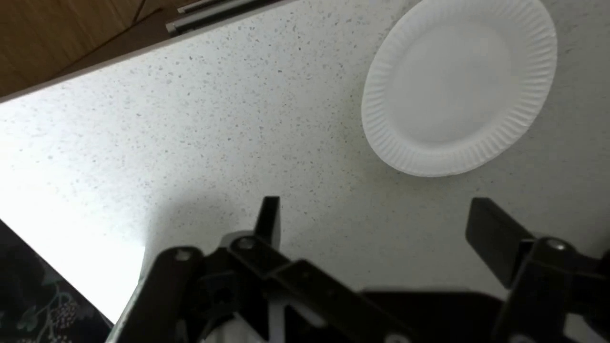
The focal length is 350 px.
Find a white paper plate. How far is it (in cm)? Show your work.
Position in the image: (452, 95)
Edge pixels: (363, 88), (550, 88)
Apparent span = 550 − 363 = 187 px
Actual span ≈ 22.4 cm
Distance from the camera = focal length × actual span ÷ apparent span = 350 × 22.4 ÷ 187 = 41.9 cm
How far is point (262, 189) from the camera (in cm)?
44.6
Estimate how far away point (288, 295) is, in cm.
8.7
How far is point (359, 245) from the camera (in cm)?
52.1
